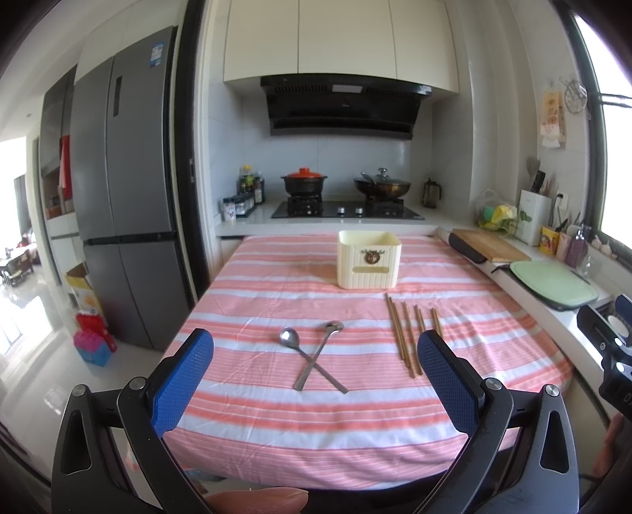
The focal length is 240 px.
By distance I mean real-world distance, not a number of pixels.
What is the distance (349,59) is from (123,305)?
1.88 metres

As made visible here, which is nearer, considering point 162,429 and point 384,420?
point 162,429

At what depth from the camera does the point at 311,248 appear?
915 mm

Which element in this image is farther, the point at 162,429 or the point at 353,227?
the point at 353,227

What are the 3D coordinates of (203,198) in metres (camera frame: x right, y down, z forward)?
(-0.462, -0.265, 0.922)

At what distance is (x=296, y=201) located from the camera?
1.25 meters

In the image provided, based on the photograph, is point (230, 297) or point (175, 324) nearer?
point (230, 297)

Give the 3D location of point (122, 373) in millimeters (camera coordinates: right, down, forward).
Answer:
(-1221, 715, 1074)

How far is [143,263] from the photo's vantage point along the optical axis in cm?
104.7

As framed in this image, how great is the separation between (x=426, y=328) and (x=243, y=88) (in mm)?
1435

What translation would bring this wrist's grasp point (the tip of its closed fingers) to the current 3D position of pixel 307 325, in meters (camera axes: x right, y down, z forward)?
(-0.014, 0.100, 0.372)

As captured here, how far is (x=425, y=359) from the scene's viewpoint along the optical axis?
9.9cm

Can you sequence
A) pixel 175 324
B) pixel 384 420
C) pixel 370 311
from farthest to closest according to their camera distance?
pixel 175 324 → pixel 370 311 → pixel 384 420

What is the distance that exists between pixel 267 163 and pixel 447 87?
3.931 ft

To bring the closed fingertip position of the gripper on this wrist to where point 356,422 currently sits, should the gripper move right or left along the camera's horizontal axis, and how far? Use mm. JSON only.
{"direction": "right", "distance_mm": 61}

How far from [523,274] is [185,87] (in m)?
1.39

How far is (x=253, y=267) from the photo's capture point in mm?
754

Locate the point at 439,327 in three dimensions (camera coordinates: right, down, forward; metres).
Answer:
(0.275, 0.144, 0.473)

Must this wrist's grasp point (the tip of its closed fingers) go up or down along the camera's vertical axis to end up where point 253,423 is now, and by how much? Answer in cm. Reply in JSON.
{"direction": "down", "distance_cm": 19.4}

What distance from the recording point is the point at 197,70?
68.6 cm

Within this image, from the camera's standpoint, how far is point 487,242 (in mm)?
763

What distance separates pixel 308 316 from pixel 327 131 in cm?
121.3

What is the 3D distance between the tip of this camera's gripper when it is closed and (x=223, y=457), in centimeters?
27.3

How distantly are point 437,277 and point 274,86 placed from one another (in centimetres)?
113.0

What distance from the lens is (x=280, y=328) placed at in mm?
494

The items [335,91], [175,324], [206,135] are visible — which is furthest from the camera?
[175,324]

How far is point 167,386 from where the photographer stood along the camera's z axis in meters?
0.07
